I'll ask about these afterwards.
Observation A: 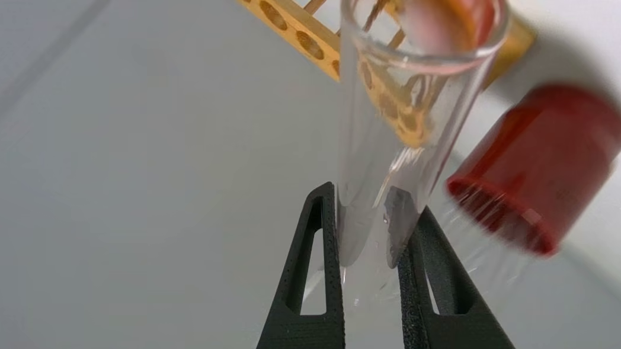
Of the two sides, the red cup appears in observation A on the right.
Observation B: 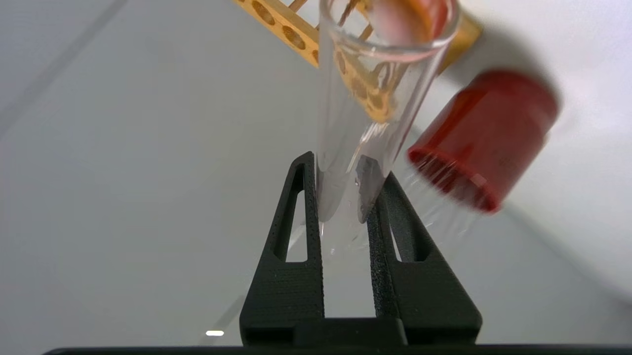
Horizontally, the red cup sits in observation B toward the right.
